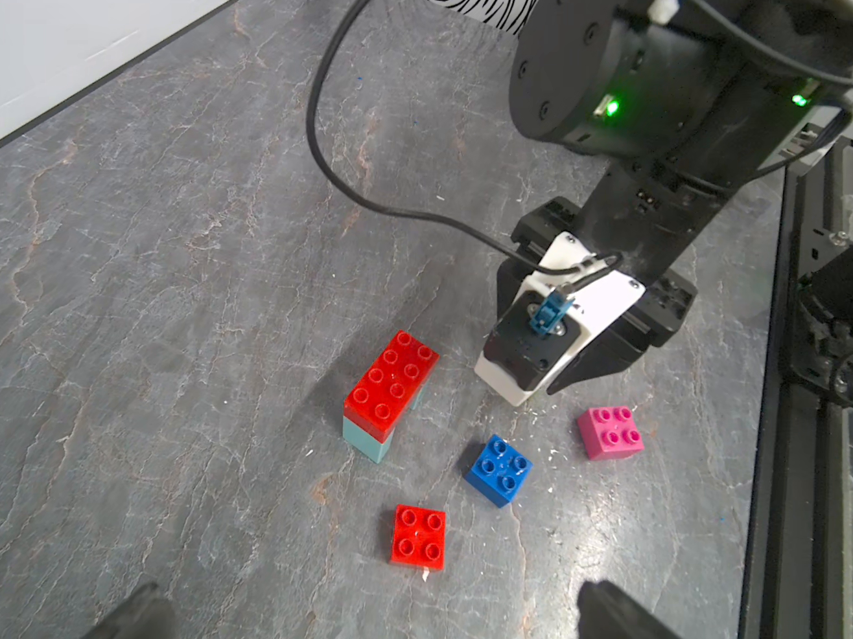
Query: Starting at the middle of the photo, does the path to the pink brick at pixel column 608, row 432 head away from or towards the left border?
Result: away from
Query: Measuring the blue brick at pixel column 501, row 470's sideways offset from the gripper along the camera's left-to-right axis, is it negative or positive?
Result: positive
